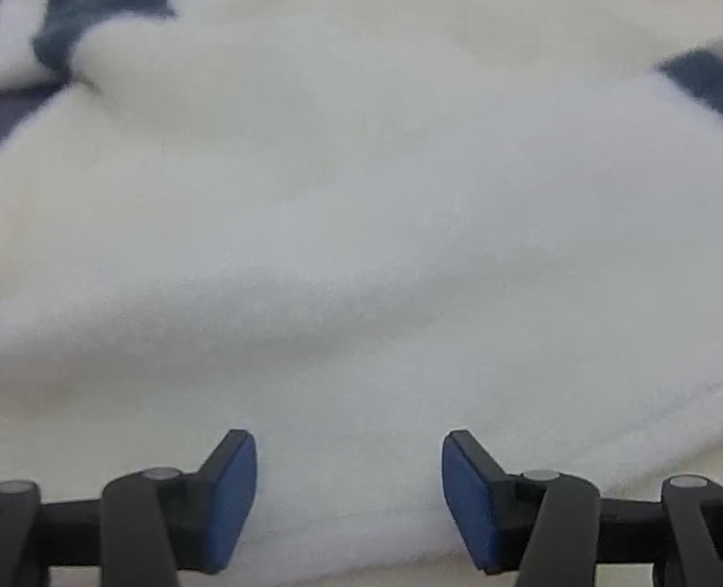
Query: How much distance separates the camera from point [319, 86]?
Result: Roughly 12.1in
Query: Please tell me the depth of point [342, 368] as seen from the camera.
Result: Roughly 7.6in
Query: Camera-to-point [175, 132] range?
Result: Roughly 11.7in
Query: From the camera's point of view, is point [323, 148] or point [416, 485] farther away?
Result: Point [323, 148]
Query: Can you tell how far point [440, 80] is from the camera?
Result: Roughly 12.3in
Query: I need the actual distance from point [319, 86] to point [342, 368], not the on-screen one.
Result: Roughly 6.6in
